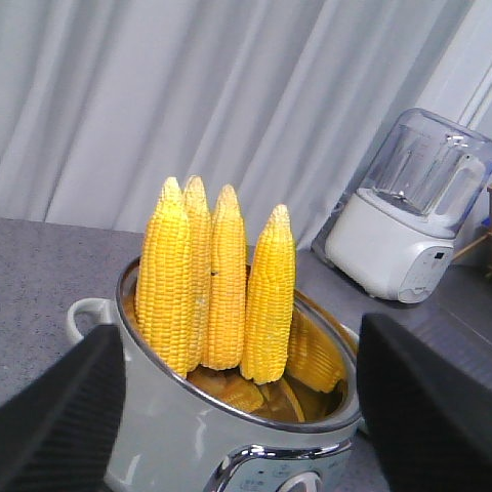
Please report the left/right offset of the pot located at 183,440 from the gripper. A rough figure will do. 4cm left
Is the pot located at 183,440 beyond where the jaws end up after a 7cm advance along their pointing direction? yes
